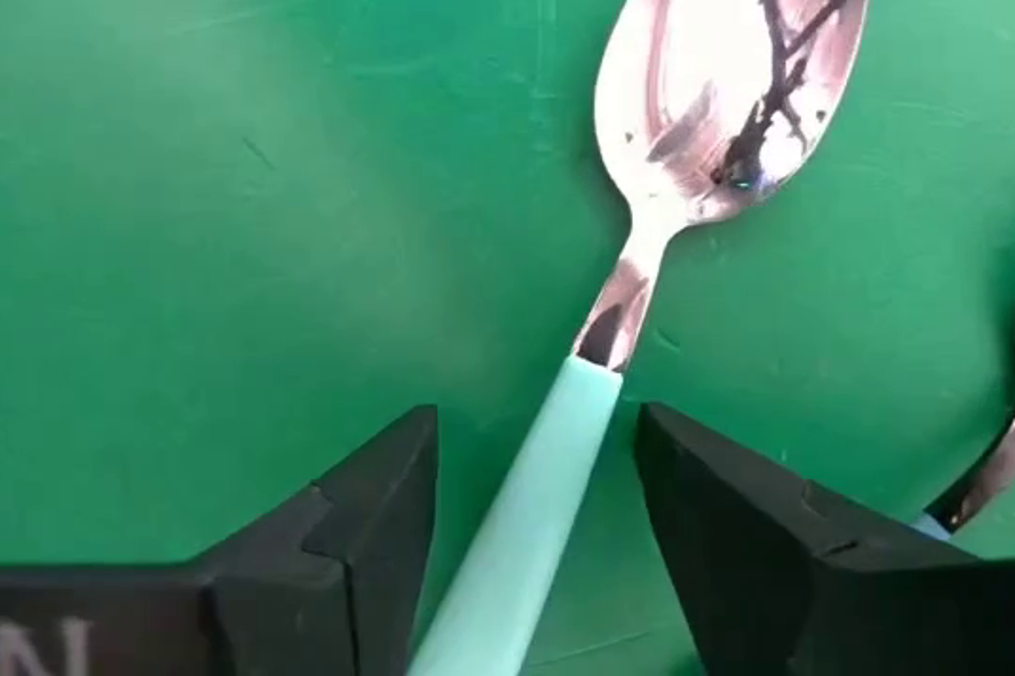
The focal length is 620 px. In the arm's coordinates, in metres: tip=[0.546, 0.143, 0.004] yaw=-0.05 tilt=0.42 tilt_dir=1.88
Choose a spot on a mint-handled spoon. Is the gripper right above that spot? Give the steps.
Mint-handled spoon: pixel (559, 449)
Spot straight below the gripper: (555, 437)
Offset right in the picture: about 0.001 m
Offset up in the picture: about 0.000 m
Picture right, in the arm's axes = (cos(yaw), sin(yaw)) = (cos(-0.05), sin(-0.05)) = (0.999, -0.050)
Picture up, in the arm's axes = (-sin(yaw), cos(yaw)) = (0.050, 0.999)
Move = offset right * picture right + offset up * picture up = 0.001 * (0.999, -0.050) + 0.000 * (0.050, 0.999) = (0.001, 0.000) m
Target = tip + move = (0.546, 0.143) + (0.001, 0.000) = (0.547, 0.143) m
Length of the move = sqrt(0.001^2 + 0.000^2) = 0.001 m
Lined up (within 0.02 m)? 0.001 < 0.02, so yes
